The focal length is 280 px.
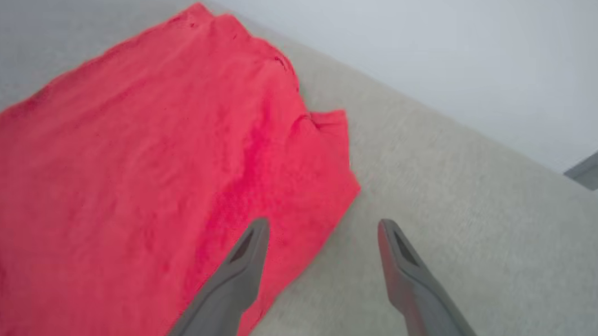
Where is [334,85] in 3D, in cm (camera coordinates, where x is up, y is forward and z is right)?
(10.0, 34.8, 4.4)

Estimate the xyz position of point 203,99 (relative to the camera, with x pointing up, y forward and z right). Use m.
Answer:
(0.071, 0.309, -0.099)

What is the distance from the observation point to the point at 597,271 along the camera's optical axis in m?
0.210

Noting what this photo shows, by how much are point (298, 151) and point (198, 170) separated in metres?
0.093

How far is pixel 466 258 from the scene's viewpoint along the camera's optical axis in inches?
8.60

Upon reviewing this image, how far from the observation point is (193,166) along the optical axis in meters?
0.266

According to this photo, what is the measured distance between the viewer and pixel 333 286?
0.207 m

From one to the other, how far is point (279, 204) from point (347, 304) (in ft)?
0.325

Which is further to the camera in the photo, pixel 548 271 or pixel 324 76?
pixel 324 76

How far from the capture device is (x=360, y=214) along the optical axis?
242 mm

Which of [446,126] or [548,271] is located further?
[446,126]

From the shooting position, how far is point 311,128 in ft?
0.926

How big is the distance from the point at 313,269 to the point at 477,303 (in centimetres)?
13.4

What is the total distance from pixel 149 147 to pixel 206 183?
67 millimetres

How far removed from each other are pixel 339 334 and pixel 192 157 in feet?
0.658

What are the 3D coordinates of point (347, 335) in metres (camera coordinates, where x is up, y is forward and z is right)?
(-0.122, 0.188, 0.035)

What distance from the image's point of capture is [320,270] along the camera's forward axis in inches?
8.42

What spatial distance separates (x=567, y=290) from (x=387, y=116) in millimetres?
235

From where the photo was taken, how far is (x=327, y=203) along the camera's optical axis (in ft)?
0.795

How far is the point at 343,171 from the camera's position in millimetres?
263

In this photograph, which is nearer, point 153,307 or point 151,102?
point 153,307
